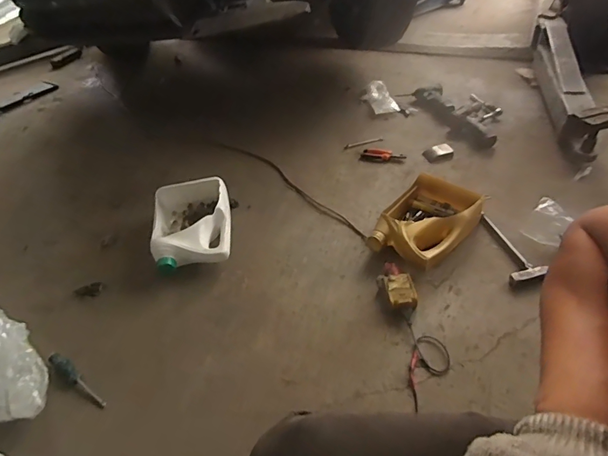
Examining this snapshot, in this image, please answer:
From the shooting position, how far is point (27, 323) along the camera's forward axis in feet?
3.35

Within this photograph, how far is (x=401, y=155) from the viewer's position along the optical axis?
139.5cm

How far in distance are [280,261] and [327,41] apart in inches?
55.75

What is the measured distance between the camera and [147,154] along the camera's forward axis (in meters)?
1.54

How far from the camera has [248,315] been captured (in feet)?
3.28

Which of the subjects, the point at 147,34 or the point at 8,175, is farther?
the point at 8,175

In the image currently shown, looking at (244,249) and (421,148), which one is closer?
(244,249)

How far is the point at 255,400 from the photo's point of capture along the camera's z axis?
868 mm

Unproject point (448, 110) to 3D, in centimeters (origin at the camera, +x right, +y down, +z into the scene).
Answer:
(54.6, -44.3, 151.8)

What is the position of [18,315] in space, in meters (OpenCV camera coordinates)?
(-0.693, 0.213, 1.041)

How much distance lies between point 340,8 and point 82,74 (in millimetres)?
1381

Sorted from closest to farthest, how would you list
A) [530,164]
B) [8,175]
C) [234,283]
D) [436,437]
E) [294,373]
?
1. [436,437]
2. [294,373]
3. [234,283]
4. [530,164]
5. [8,175]

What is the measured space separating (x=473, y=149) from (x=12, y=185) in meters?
1.69

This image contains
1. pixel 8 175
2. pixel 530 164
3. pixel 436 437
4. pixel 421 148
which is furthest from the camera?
pixel 8 175

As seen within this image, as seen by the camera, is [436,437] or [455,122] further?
[455,122]

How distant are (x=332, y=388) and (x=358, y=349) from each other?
103 millimetres

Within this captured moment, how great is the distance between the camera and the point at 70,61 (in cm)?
229.8

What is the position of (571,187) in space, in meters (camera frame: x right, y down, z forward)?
(0.807, -0.122, 1.195)

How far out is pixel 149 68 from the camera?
2094mm

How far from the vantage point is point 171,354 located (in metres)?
0.94

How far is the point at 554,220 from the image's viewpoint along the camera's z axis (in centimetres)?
102.8

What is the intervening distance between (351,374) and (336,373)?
0.03m

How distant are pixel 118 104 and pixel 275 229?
1.14 m
